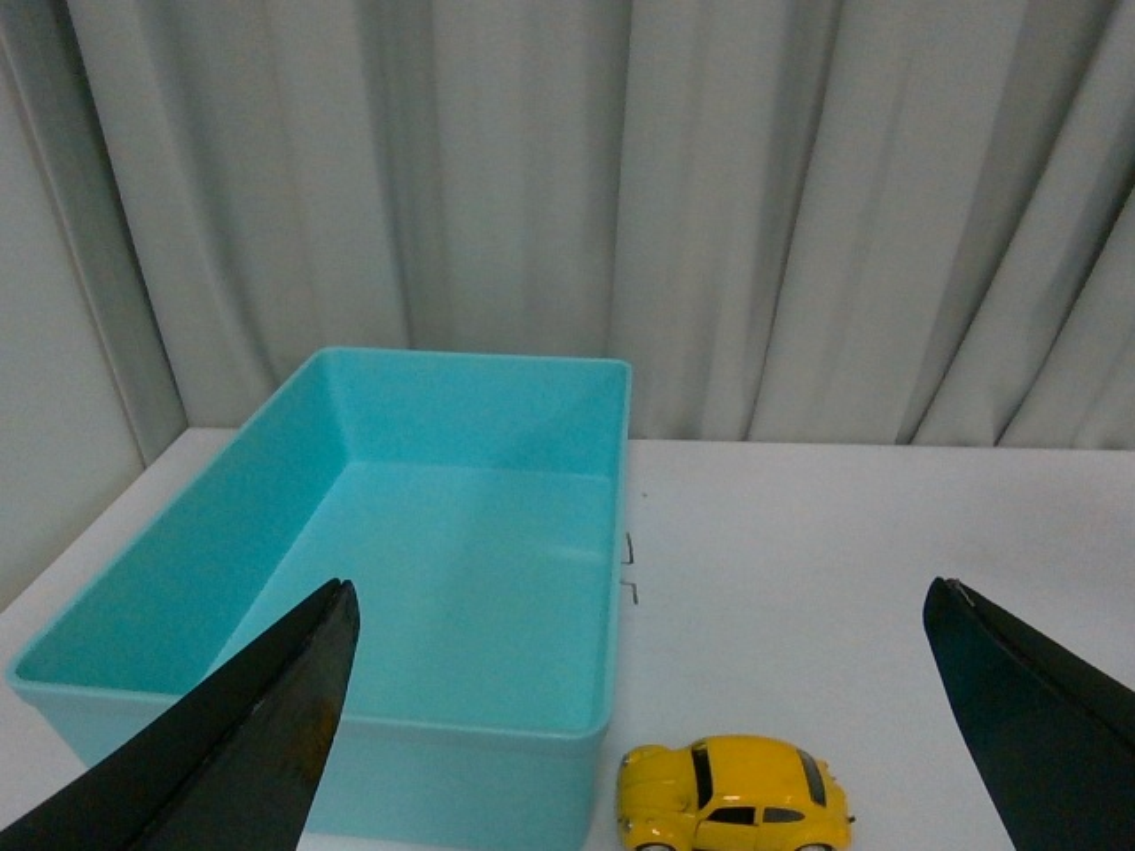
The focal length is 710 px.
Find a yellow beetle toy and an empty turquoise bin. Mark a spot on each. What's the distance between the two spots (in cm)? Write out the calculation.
Yellow beetle toy: at (731, 795), depth ≈ 30.0 cm
Empty turquoise bin: at (233, 587), depth ≈ 42.0 cm
Offset in the image plane ≈ 27.6 cm
Depth offset = 42.0 - 30.0 = 12.0 cm
Distance = √(offset in the image plane² + depth offset²) = √(27.6² + 12.0²) = 30.1 cm
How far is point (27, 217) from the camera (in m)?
0.454
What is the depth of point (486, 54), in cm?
45.2
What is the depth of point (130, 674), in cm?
33.4
